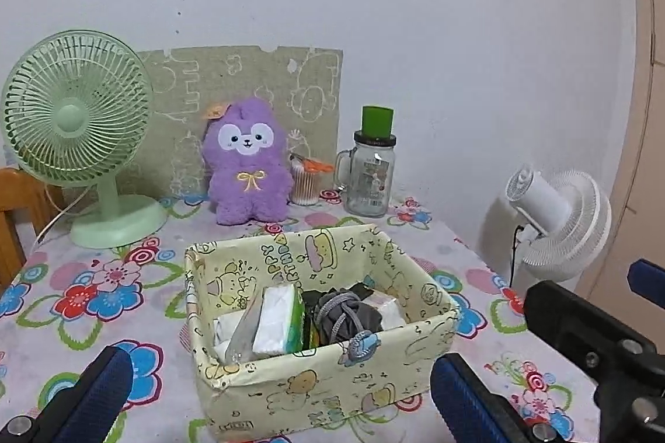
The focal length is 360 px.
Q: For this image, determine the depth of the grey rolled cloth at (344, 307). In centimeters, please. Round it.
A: 28 cm
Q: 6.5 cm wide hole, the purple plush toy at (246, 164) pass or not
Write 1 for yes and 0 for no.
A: 0
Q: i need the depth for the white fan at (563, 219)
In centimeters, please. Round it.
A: 63 cm
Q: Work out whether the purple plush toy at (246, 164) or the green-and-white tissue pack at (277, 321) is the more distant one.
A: the purple plush toy
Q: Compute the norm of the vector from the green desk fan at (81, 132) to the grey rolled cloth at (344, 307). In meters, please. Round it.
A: 0.37 m
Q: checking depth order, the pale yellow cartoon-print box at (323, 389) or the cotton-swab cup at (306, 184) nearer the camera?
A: the pale yellow cartoon-print box
